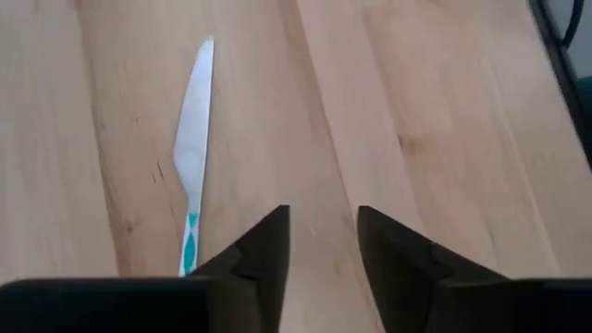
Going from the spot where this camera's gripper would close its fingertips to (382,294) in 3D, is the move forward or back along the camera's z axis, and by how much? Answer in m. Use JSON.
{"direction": "back", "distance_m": 0.025}

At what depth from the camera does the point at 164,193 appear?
17.3cm

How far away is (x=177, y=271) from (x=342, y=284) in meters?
0.10

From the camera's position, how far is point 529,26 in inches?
9.57

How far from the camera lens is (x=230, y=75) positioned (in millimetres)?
192

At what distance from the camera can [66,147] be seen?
16.8 centimetres

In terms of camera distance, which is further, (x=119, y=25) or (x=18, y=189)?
(x=119, y=25)

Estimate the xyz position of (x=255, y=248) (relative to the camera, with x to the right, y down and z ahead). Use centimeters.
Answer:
(-1.0, 1.9, 7.2)

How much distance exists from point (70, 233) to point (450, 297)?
186 millimetres

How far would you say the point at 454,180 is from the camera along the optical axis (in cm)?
20.6

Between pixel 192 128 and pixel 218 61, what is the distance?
47 millimetres

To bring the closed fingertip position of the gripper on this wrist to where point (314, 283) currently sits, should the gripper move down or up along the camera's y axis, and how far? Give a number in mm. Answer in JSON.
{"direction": "down", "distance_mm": 49}

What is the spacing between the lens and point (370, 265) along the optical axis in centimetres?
9.3

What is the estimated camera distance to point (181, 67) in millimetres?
187

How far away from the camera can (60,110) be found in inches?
6.73

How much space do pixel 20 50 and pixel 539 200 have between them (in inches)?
13.87

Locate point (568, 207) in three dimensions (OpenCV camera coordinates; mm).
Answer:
(200, 28, 219)

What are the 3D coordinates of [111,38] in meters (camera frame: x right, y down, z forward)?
(-0.116, -0.081, 0.183)

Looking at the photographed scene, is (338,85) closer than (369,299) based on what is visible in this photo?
No

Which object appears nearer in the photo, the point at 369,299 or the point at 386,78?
the point at 369,299

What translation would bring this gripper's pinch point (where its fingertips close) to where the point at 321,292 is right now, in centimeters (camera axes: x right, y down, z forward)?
(0.4, 5.4, 6.9)

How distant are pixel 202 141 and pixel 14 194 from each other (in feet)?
0.33

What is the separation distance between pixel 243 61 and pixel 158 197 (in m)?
0.10

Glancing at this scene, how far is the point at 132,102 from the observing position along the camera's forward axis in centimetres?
17.9

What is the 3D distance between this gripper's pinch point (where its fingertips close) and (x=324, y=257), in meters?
0.08
